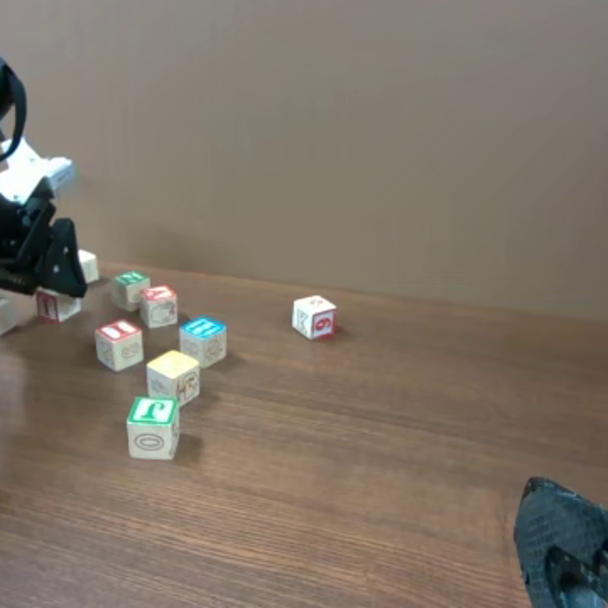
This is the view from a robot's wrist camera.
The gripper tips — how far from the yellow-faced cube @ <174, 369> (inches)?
12.9 in.

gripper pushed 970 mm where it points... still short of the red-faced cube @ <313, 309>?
No.

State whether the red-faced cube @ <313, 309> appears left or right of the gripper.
Right.

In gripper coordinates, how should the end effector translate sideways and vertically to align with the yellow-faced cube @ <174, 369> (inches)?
2.4 in to the left; 5.8 in down.

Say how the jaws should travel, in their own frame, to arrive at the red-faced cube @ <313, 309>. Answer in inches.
2.1 in to the right; 5.9 in down; 15.6 in forward.

